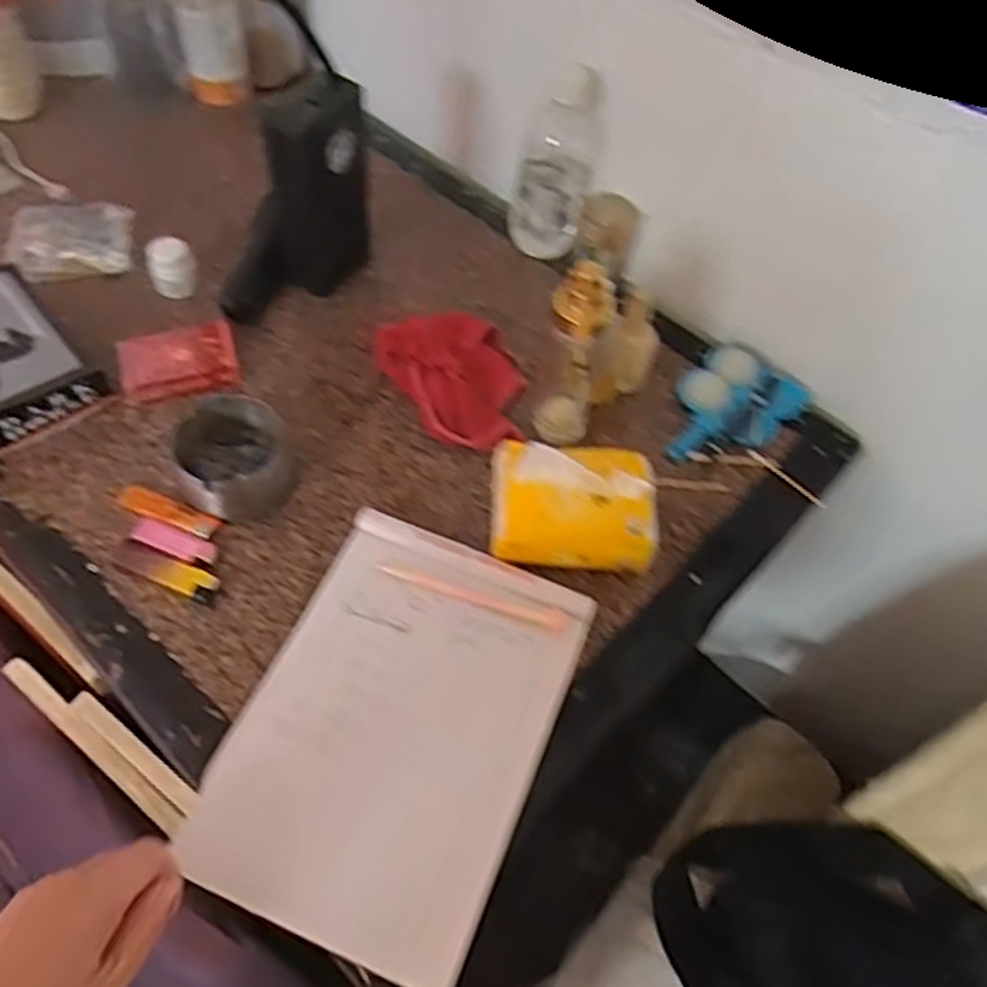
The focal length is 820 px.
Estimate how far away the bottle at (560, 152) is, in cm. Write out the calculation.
Opposite edges: (583, 64), (533, 259)
Real size ≈ 18.9 cm
Size in the image = √((583 - 533)² + (259 - 64)²) = 201 px
Depth = focal length × real size / size in the image = 820 × 18.9 / 201 = 77.1 cm
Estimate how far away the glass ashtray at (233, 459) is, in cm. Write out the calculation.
Opposite edges: (233, 394), (233, 523)
Real size ≈ 10.0 cm
Size in the image = 523 - 394 = 129 px
Depth = focal length × real size / size in the image = 820 × 10.0 / 129 = 63.6 cm
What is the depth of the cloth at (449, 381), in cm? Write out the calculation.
Opposite edges: (382, 372), (522, 373)
Real size ≈ 12.2 cm
Size in the image = √((522 - 382)² + (373 - 372)²) = 140 px
Depth = focal length × real size / size in the image = 820 × 12.2 / 140 = 71.5 cm
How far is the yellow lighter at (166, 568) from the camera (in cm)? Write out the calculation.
Opposite edges: (115, 552), (218, 592)
Real size ≈ 8.1 cm
Size in the image = √((218 - 115)² + (592 - 552)²) = 110 px
Depth = focal length × real size / size in the image = 820 × 8.1 / 110 = 60.4 cm
